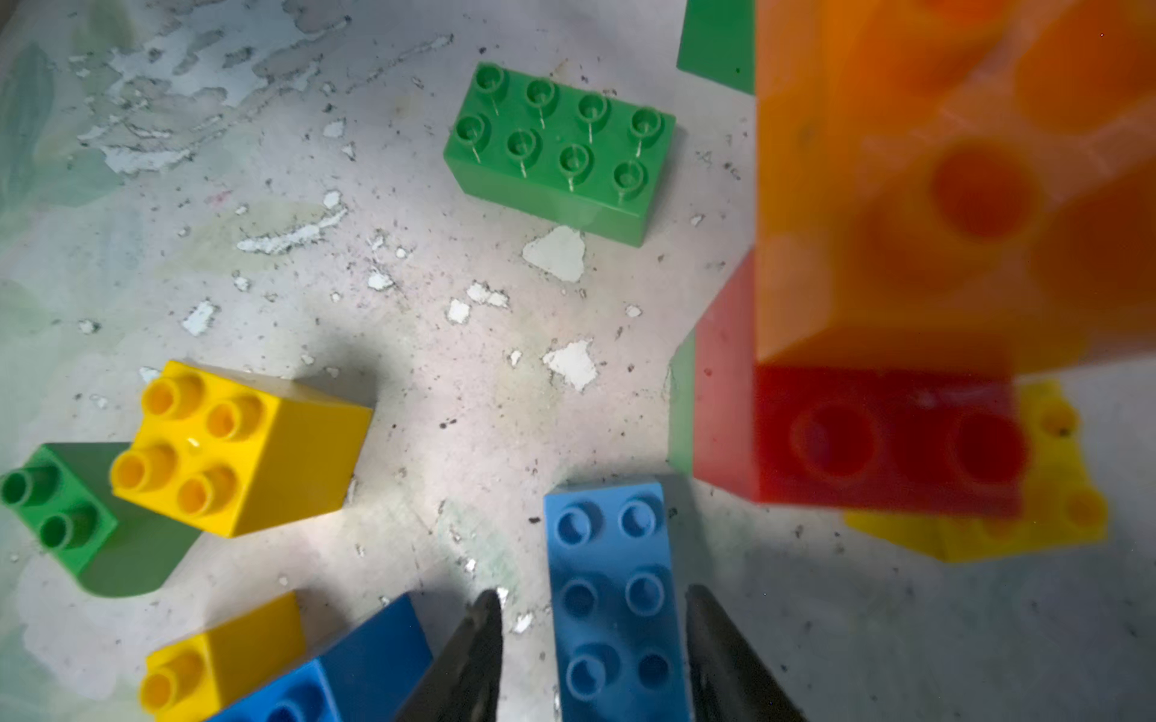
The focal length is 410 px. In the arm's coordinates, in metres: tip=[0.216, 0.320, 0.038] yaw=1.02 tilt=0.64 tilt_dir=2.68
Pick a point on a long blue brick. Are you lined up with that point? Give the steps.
Long blue brick: at (616, 593)
Where the gripper would land, going straight down: (587, 600)
Offset right in the picture ≈ 0.007 m
Offset up in the picture ≈ 0.001 m
Picture right, in the arm's axes = (cos(yaw), sin(yaw)) = (cos(1.02), sin(1.02)) = (0.523, 0.852)
Picture up, in the arm's axes = (-sin(yaw), cos(yaw)) = (-0.852, 0.523)
Move = offset right · picture right + offset up · picture up = 0.007 · (0.523, 0.852) + 0.001 · (-0.852, 0.523) = (0.003, 0.006) m
New position = tip + move = (0.216, 0.320) + (0.003, 0.006) = (0.219, 0.326) m
Length of the move = √(0.003² + 0.006²) = 0.007 m
Lined up (within 0.02 m)? 0.007 < 0.02, so yes
